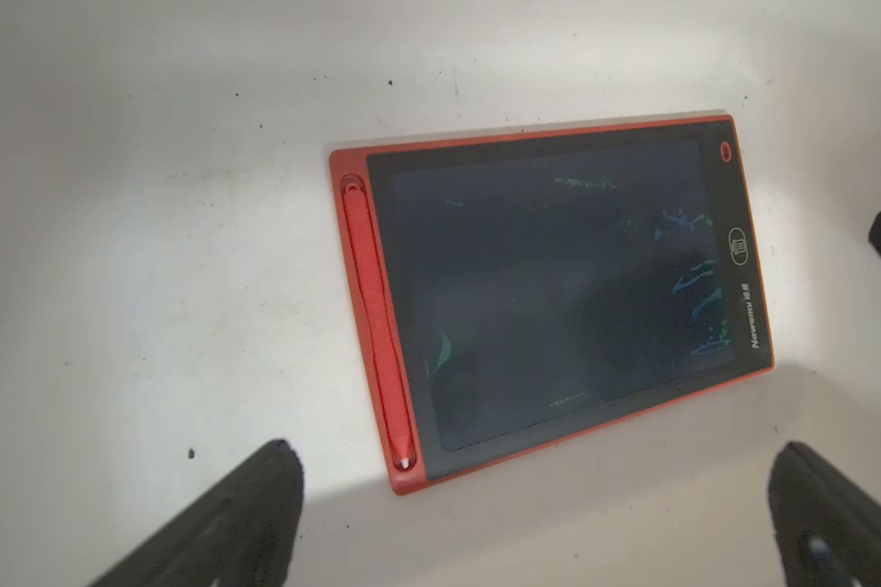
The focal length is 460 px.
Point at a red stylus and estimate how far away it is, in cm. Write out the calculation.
Pixel: (353, 194)
Edge pixels: (350, 183), (407, 469)
Span in pixels = sqrt((407 - 350)**2 + (469 - 183)**2) = 292 px
Physical span ~ 12.6 cm
Distance = focal length * physical span / span in pixels = 460 * 12.6 / 292 = 19.8 cm
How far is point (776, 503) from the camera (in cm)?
9.3
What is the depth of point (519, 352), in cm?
23.4
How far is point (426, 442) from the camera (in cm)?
21.4
